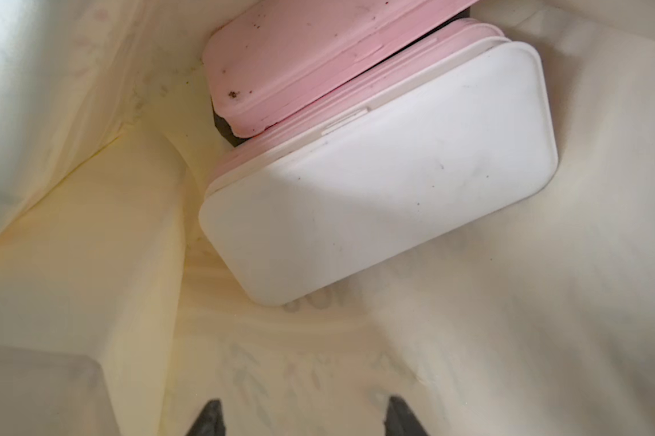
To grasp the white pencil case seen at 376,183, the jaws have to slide right.
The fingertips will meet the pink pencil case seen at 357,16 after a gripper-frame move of 3.7 cm right, 7.3 cm up and 18.2 cm forward.
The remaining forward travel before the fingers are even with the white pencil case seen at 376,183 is 13.5 cm.
